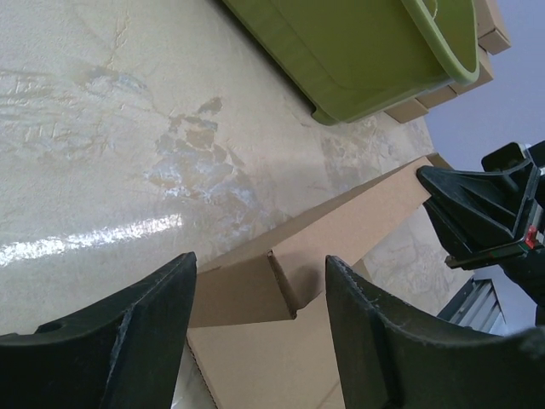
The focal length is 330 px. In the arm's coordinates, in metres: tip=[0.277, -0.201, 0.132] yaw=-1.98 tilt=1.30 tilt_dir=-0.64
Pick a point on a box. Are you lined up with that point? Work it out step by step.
Box: at (277, 364)
Going straight down, the gripper lands at: (259, 262)
Gap right in the picture: about 0.111 m
Gap up in the picture: about -0.052 m
Picture right, in the arm's axes = (cos(yaw), sin(yaw)) = (cos(-1.98), sin(-1.98)) = (-0.398, -0.917)
Picture up, in the arm's axes = (-sin(yaw), cos(yaw)) = (0.917, -0.398)
Move = gap right * picture right + gap up * picture up = 0.111 * (-0.398, -0.917) + (-0.052) * (0.917, -0.398) = (-0.092, -0.081) m
Goal = tip + move = (0.277, -0.201) + (-0.092, -0.081) = (0.185, -0.282) m
Distance to move = sqrt((-0.092)^2 + (-0.081)^2) = 0.123 m
Lined up (within 0.02 m)? 0.123 >= 0.02, so no
